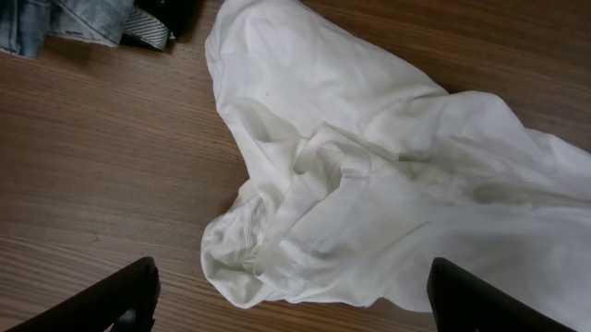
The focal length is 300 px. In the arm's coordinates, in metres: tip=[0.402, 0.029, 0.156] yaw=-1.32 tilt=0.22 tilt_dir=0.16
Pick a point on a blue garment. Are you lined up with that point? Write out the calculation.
Blue garment: at (87, 21)
Where the gripper would land: (291, 169)
Offset right in the image ≈ -0.126 m
Offset up in the image ≈ 0.099 m
Image right, in the arm's axes = (cos(yaw), sin(yaw)) = (cos(-1.32), sin(-1.32)) = (0.248, -0.969)
Image up, in the arm's axes = (-sin(yaw), cos(yaw)) = (0.969, 0.248)
Move = offset right × image right + offset up × image up = -0.126 × (0.248, -0.969) + 0.099 × (0.969, 0.248) = (0.065, 0.147) m
Target = tip + move = (0.402, 0.029) + (0.065, 0.147) = (0.467, 0.176) m
Distance to move = √(0.065² + 0.147²) = 0.161 m
Lined up (within 0.02 m)? 0.161 ≥ 0.02, so no
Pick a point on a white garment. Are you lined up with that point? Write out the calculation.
White garment: at (404, 176)
Where the gripper would land: (291, 169)
Offset right in the image ≈ 0.088 m
Offset up in the image ≈ -0.005 m
Image right, in the arm's axes = (cos(yaw), sin(yaw)) = (cos(-1.32), sin(-1.32)) = (0.248, -0.969)
Image up, in the arm's axes = (-sin(yaw), cos(yaw)) = (0.969, 0.248)
Move = offset right × image right + offset up × image up = 0.088 × (0.248, -0.969) + (-0.005) × (0.969, 0.248) = (0.017, -0.087) m
Target = tip + move = (0.402, 0.029) + (0.017, -0.087) = (0.419, -0.058) m
Distance to move = √(0.017² + (-0.087)²) = 0.089 m
Lined up (within 0.02 m)? 0.089 ≥ 0.02, so no
